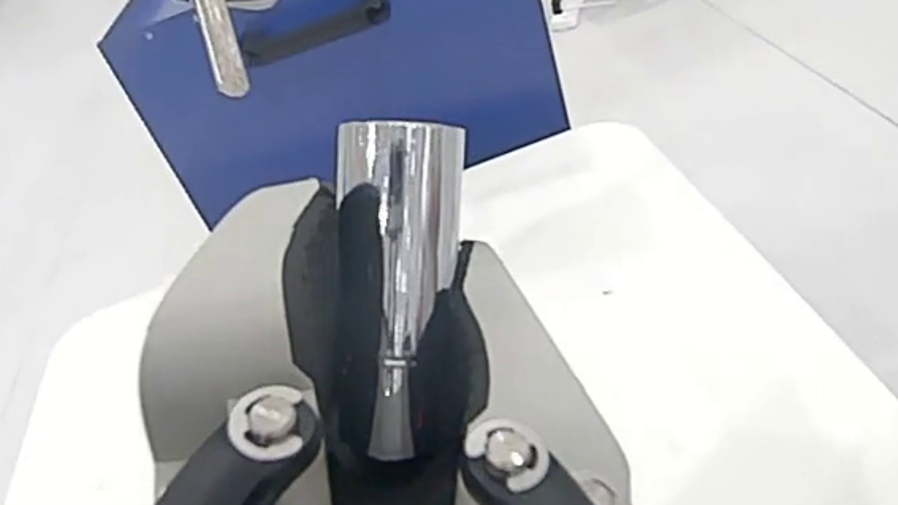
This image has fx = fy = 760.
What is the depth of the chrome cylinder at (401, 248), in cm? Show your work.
Physical size ≈ 5.3 cm
Opposite edges: (401, 121), (401, 458)
Size in pixels = 458 - 121 = 337 px
Distance from the camera = focal length · physical size / size in pixels = 760 · 5.3 / 337 = 12.0 cm
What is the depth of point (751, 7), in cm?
201.0
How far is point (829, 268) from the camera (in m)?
1.281
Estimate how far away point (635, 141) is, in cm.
67.2
